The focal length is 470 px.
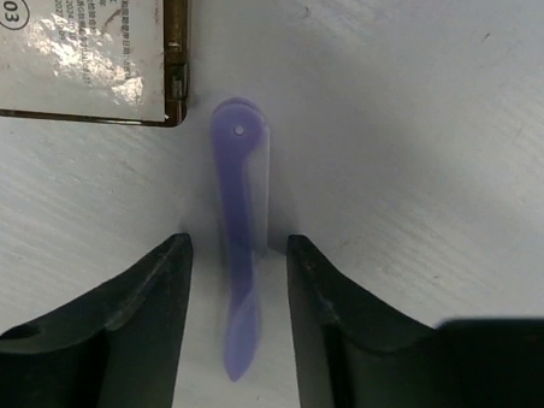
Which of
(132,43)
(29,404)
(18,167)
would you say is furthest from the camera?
(18,167)

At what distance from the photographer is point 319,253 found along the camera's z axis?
0.409ft

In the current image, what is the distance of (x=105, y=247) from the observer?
147mm

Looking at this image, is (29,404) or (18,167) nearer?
(29,404)

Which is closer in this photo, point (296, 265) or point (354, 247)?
point (296, 265)

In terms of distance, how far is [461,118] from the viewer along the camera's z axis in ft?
0.429

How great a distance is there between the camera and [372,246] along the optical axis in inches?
5.93

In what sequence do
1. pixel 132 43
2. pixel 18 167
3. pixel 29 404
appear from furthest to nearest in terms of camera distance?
1. pixel 18 167
2. pixel 132 43
3. pixel 29 404

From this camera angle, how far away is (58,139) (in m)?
0.129

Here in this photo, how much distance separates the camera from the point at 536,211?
0.480ft

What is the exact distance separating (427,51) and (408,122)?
19mm

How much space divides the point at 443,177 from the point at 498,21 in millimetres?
44

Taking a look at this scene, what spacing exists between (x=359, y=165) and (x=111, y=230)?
0.255 feet

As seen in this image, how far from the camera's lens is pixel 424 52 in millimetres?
122

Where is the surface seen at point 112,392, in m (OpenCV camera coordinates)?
(-0.024, 0.029, 0.071)

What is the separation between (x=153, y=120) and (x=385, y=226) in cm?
7.7

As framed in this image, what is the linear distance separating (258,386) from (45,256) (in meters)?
0.091

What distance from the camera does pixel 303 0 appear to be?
0.114 meters

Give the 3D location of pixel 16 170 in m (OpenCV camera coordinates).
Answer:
(-0.074, -0.010, 0.133)

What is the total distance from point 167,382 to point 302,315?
38 mm

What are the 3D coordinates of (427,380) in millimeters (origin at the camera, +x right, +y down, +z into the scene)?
(13, 15, 40)

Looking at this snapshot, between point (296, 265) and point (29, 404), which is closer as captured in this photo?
point (29, 404)

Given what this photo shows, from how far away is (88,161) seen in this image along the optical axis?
0.436 ft
